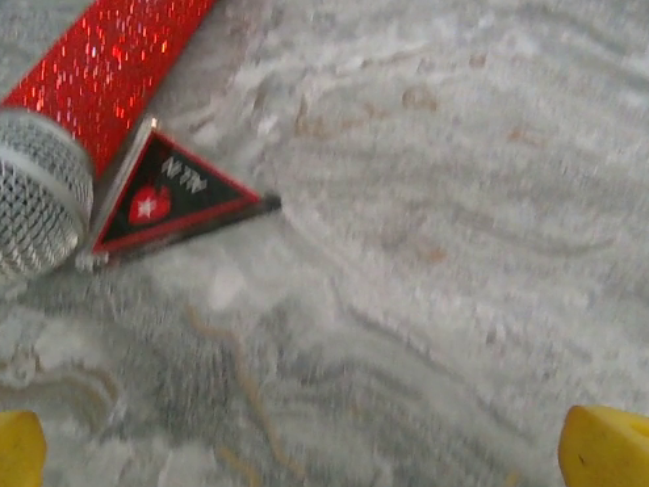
which way in the cam pic up or down so the jaws face the red stick at x=93, y=83
up
lateral offset of the red glitter-covered microphone at x=0, y=192 from the gripper fingers? (in millimeters) Roughly is fine.
left: 84
How far laterally do the gripper fingers have to travel to be aligned with the black triangular tag at x=172, y=197? (in millimeters) Roughly is fine.
left: 44
